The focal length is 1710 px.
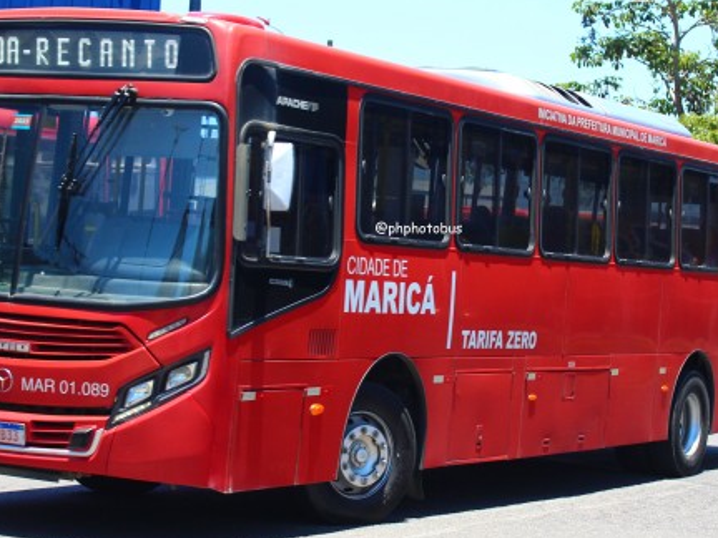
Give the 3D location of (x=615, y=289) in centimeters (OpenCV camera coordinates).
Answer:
(224, 18, 1494)

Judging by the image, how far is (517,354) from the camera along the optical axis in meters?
13.5

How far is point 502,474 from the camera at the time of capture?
16178 mm

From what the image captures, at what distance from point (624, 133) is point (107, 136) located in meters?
6.37

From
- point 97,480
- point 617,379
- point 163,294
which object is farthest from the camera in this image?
point 617,379

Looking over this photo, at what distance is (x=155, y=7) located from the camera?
26783 millimetres

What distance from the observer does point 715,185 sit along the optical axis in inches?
665

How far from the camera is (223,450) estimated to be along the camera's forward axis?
10.0 m

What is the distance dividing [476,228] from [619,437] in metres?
3.34

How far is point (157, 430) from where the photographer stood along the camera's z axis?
9.83 metres

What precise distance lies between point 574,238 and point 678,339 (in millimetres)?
2533

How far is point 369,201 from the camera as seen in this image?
1143 centimetres

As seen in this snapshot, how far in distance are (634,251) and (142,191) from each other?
646 cm

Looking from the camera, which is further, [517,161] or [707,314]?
[707,314]

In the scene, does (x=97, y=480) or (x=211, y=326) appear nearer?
(x=211, y=326)

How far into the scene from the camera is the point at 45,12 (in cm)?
1060

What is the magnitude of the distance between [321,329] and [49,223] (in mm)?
1935

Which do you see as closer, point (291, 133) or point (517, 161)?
point (291, 133)

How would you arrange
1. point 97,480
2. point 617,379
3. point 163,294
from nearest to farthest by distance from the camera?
point 163,294
point 97,480
point 617,379

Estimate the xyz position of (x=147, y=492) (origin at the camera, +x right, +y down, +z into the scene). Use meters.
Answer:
(-1.60, 1.69, 12.85)

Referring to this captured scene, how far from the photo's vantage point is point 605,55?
3205cm

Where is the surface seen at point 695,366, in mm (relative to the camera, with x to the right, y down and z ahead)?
(3326, 961, 16902)

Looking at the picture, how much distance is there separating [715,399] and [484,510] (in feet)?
16.1
